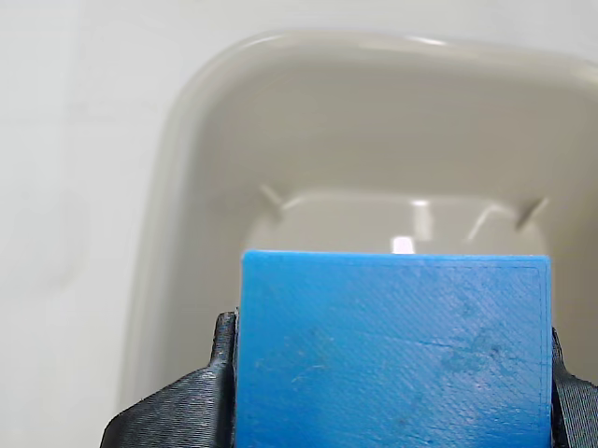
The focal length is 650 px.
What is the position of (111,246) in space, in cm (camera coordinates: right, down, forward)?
(-9.6, 1.0, 28.8)

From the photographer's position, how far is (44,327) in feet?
0.89

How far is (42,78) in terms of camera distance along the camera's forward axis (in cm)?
31.9

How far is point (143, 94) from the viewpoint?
31.7 centimetres

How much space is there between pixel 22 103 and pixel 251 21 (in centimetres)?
13.5

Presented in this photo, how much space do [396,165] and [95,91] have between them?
0.530 feet

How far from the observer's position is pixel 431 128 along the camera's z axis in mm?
265

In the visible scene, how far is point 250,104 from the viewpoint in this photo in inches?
9.47

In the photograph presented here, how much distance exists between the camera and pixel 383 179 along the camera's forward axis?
29.5 cm

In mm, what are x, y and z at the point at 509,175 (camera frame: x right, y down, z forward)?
(90, -24, 287)

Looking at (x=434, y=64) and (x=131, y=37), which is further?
(x=131, y=37)

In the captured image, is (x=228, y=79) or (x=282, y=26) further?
(x=282, y=26)

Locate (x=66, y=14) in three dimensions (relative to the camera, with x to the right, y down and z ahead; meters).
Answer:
(-0.148, -0.126, 0.334)

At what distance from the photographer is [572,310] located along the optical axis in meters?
0.28

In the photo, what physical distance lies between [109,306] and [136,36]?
0.15m

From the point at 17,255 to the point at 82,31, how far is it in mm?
135

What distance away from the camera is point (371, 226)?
0.969 ft

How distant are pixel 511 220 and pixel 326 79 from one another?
119 millimetres

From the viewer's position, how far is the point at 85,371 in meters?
0.27

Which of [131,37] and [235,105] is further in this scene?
[131,37]

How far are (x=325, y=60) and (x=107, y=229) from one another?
5.24 inches
